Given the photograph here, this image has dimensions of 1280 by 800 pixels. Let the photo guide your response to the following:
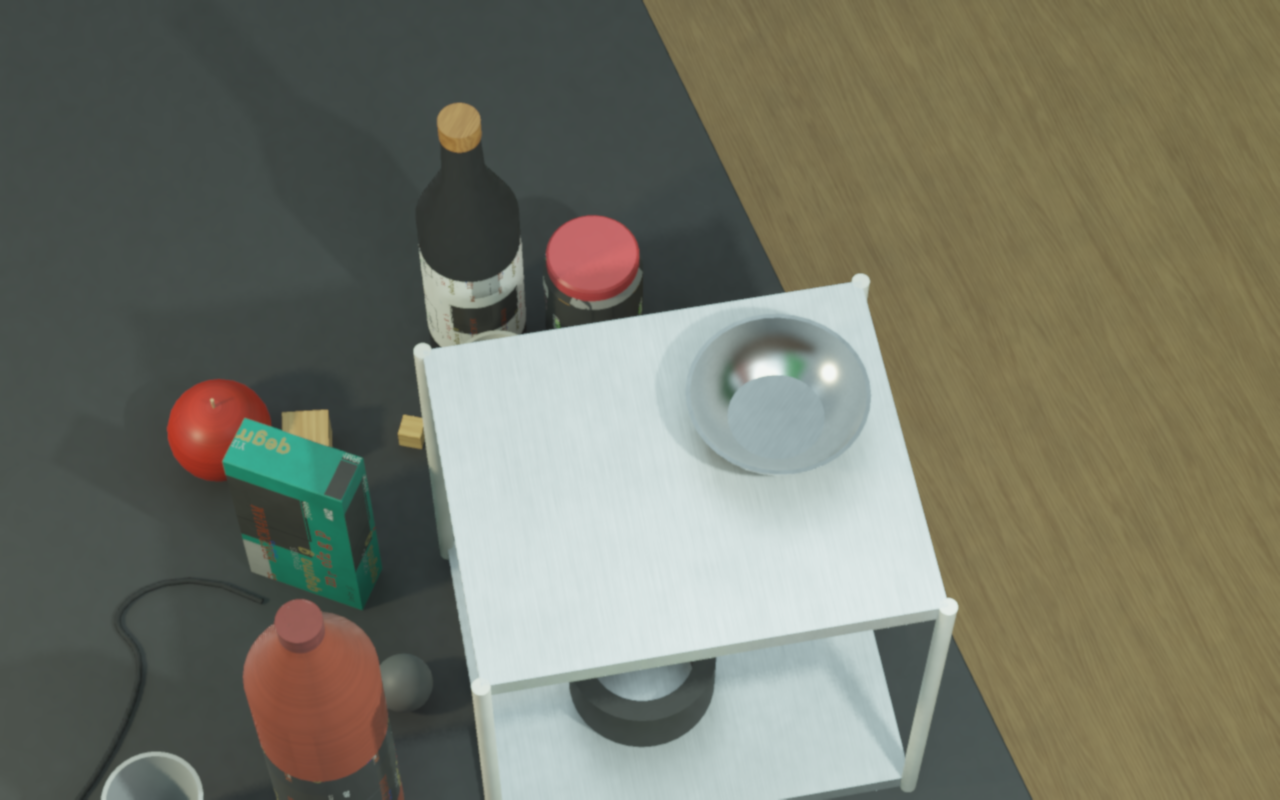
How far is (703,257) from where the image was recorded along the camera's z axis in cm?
224.2

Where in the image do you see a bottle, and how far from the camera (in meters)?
(321, 708), 1.774 meters

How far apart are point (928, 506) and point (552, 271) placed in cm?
83.4

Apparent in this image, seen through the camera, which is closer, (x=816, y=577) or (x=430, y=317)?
(x=816, y=577)

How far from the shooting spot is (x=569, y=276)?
6.914ft

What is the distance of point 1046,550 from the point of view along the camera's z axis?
281.0cm

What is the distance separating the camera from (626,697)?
203.3cm

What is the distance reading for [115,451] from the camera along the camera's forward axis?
7.060 feet

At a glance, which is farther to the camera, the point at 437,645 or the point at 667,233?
the point at 667,233

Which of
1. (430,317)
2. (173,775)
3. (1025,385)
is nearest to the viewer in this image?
(173,775)

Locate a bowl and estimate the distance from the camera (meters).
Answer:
[778,394], 1.830 meters

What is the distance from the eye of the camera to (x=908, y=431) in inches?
113.31

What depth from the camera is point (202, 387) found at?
210.4cm

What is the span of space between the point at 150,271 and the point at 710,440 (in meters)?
0.641

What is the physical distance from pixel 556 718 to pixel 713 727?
114mm

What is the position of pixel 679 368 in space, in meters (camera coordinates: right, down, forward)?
(0.026, -0.021, 1.845)

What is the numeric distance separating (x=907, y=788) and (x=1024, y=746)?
0.721 metres

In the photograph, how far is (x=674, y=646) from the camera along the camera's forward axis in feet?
5.723

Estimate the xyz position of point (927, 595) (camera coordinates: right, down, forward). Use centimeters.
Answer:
(18.2, 12.4, 176.2)
